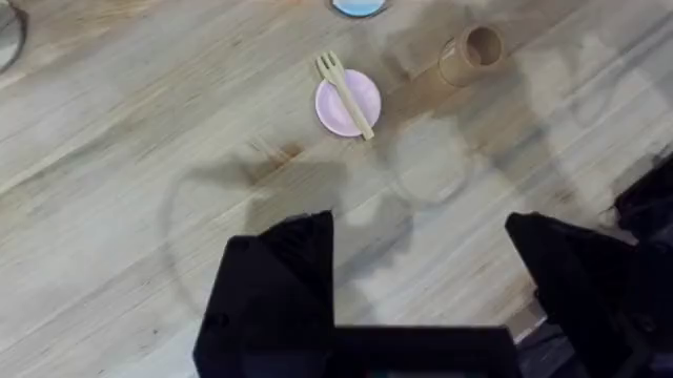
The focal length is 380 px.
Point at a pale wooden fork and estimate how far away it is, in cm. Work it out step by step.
Location: (330, 67)
Edge pixels: (324, 54), (366, 138)
Size in pixels = sqrt((366 - 324)**2 + (138 - 54)**2) = 94 px
Real size ~ 11.3 cm
Distance from the camera = focal length * real size / size in pixels = 380 * 11.3 / 94 = 45.7 cm
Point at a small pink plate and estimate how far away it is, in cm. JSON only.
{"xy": [332, 113], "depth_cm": 45.5}
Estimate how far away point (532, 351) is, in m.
0.51
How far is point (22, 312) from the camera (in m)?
0.40
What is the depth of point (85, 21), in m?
0.42
